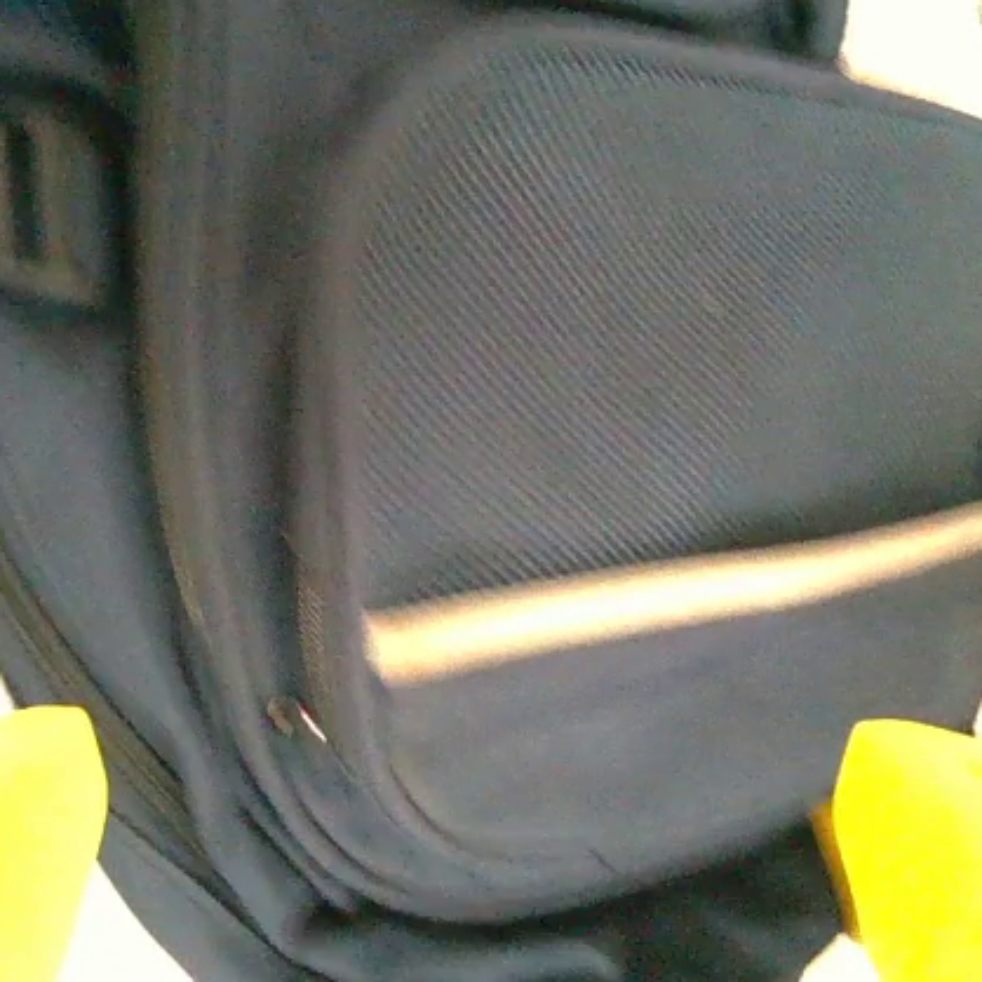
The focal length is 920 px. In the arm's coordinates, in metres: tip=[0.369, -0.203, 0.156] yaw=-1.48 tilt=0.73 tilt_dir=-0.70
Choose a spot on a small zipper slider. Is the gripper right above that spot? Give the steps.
Small zipper slider: at (290, 720)
Spot straight below the gripper: (237, 640)
Error right in the picture ~ 0.010 m
Error up in the picture ~ -0.016 m
Picture right, in the arm's axes = (cos(yaw), sin(yaw)) = (cos(-1.48), sin(-1.48)) = (0.091, -0.996)
Picture up, in the arm's axes = (-sin(yaw), cos(yaw)) = (0.996, 0.091)
Move = error right * picture right + error up * picture up = 0.010 * (0.091, -0.996) + (-0.016) * (0.996, 0.091) = (-0.015, -0.011) m
Goal = tip + move = (0.369, -0.203) + (-0.015, -0.011) = (0.354, -0.214) m
Distance to move = sqrt((-0.015)**2 + (-0.011)**2) = 0.019 m
Lined up (within 0.02 m)? 0.019 < 0.02, so yes
